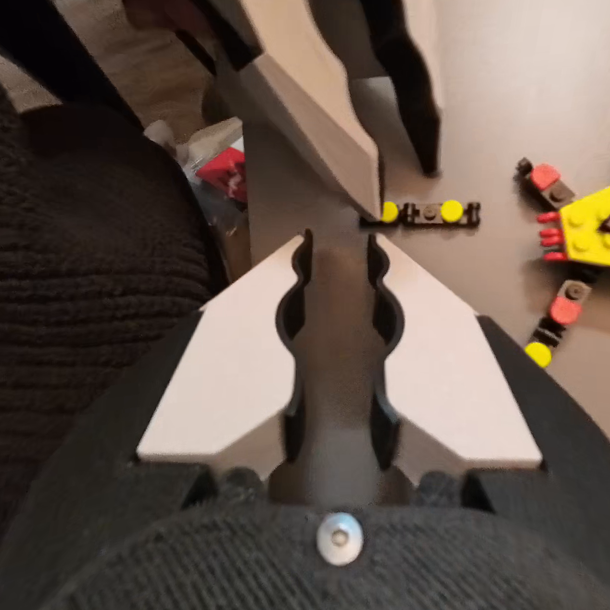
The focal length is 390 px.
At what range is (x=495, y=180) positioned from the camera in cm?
13.9

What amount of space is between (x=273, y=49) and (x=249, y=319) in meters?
0.068

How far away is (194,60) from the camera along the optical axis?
3.813 ft

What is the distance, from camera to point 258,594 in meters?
0.049

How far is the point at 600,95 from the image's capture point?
12.8cm

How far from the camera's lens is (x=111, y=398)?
7.8 centimetres

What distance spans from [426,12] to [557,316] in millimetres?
108

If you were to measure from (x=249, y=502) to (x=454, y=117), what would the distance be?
0.153 m

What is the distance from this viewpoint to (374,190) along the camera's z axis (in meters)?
0.124

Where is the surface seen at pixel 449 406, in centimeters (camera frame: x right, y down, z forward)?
(2.7, 1.8, 7.1)

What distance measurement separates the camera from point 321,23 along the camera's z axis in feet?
0.453

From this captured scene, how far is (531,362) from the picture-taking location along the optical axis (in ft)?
0.256

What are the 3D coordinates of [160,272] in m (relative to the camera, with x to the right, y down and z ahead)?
(-0.056, -0.014, 0.159)

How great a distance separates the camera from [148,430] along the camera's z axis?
2.84 inches

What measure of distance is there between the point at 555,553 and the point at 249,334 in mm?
65

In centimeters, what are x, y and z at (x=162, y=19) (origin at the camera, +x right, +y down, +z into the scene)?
(-5.1, -10.3, 13.6)
